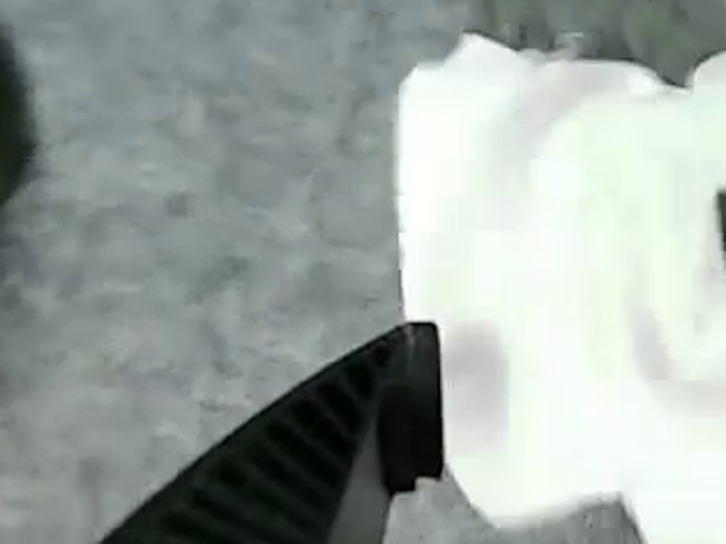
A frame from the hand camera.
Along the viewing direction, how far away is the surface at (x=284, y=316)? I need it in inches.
Approx. 7.0 in.
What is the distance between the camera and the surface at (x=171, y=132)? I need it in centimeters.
Approx. 16.9 cm.
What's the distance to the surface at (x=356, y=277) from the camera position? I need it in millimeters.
Approx. 172 mm.
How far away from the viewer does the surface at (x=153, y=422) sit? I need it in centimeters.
Approx. 18.7 cm.
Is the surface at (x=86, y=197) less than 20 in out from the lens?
Yes.
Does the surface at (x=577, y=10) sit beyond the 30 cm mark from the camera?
No.
